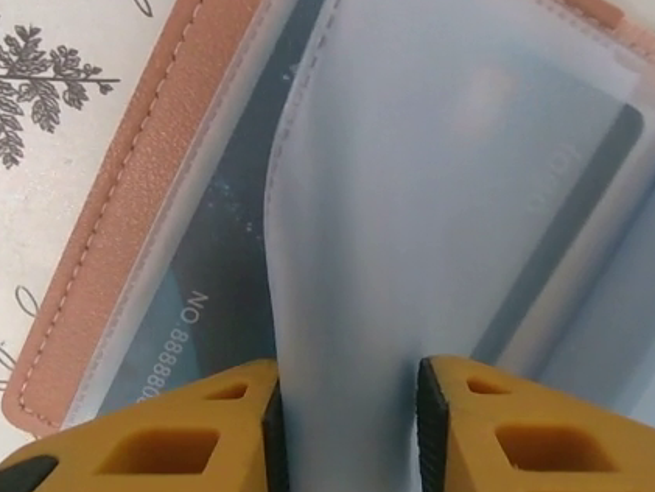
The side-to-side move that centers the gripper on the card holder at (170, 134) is 0.029 metres left.
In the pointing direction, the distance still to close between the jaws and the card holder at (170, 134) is 0.017 metres.
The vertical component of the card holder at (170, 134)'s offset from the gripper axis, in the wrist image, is 0.035 metres up.
